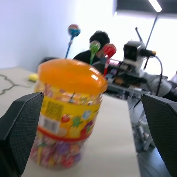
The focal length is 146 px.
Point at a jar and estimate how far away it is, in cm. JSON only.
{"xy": [68, 121], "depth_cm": 25.3}
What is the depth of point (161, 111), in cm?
7.8
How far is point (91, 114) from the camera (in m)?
0.26
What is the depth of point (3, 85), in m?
0.62
